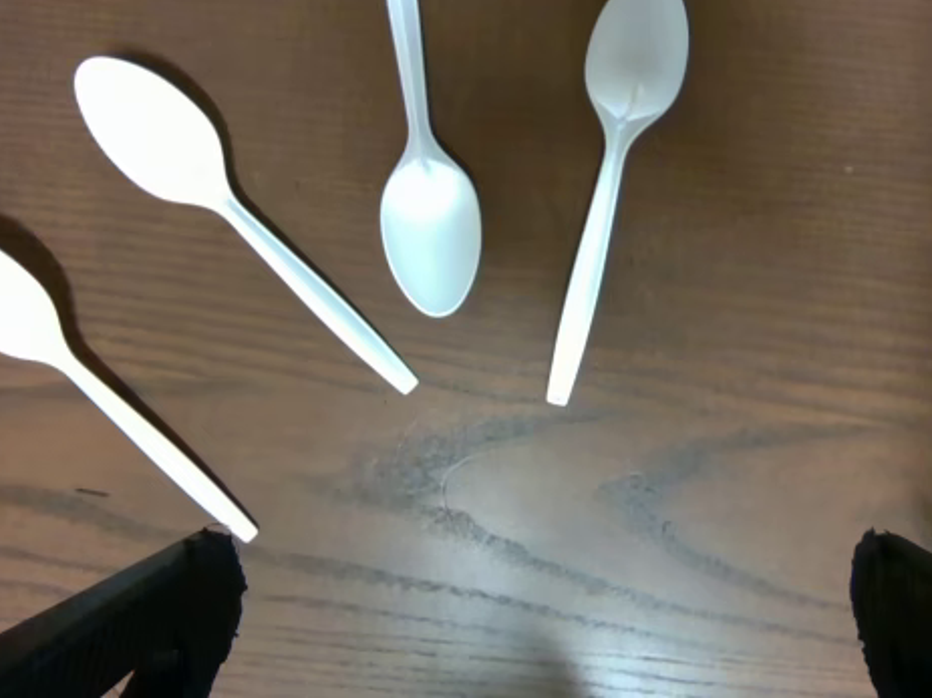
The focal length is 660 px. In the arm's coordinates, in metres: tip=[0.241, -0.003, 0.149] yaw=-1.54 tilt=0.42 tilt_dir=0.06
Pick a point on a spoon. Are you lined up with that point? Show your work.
Spoon: at (151, 127)
Spot straight below the gripper: (541, 409)
Offset right in the picture ≈ -0.148 m
Offset up in the picture ≈ 0.106 m
Picture right, in the arm's axes = (cos(yaw), sin(yaw)) = (cos(-1.54), sin(-1.54)) = (0.031, -1.000)
Picture up, in the arm's axes = (-sin(yaw), cos(yaw)) = (1.000, 0.031)
Move = offset right · picture right + offset up · picture up = -0.148 · (0.031, -1.000) + 0.106 · (1.000, 0.031) = (0.101, 0.151) m
Goal = tip + move = (0.241, -0.003) + (0.101, 0.151) = (0.342, 0.148) m
Distance to move = √(0.101² + 0.151²) = 0.182 m
Lined up (within 0.02 m)? 0.182 ≥ 0.02, so no
